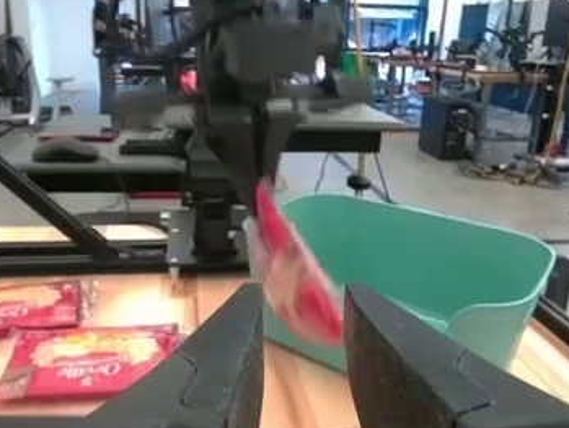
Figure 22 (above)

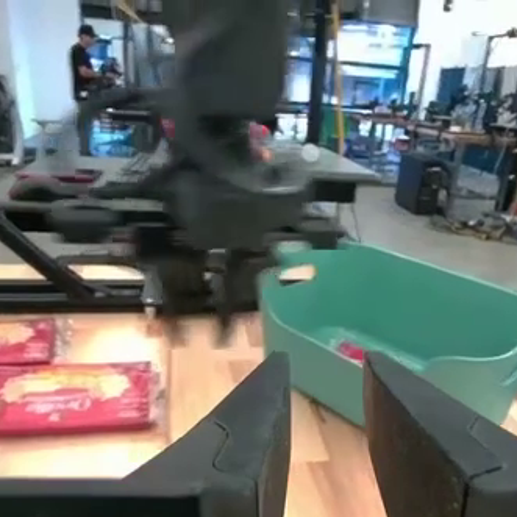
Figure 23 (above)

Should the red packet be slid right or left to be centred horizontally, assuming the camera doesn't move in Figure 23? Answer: right
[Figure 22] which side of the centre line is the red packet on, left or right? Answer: left
